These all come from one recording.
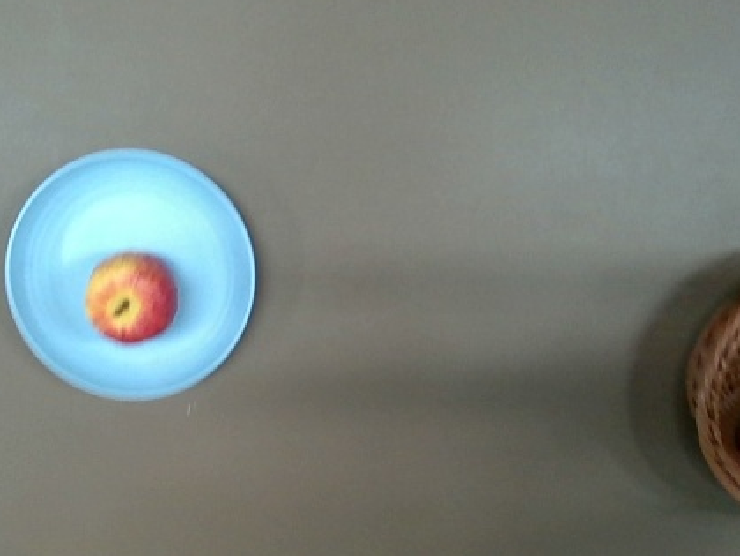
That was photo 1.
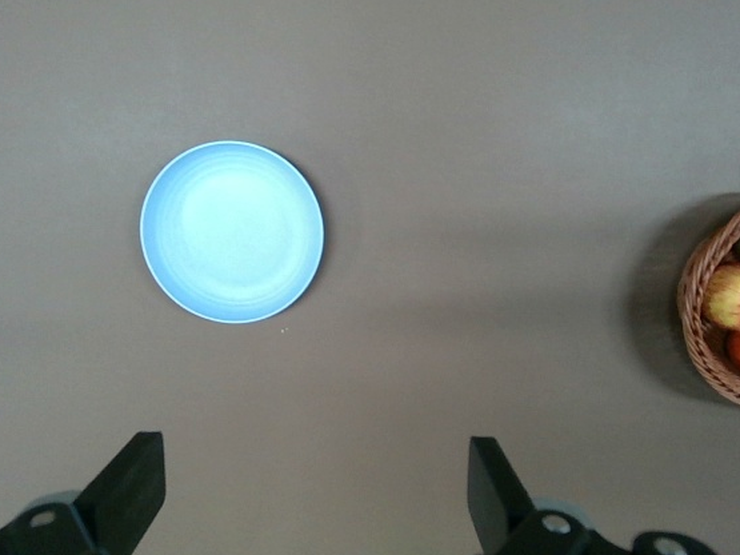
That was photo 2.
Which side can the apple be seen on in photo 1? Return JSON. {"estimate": "left"}
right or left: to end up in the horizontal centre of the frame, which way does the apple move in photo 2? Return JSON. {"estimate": "left"}
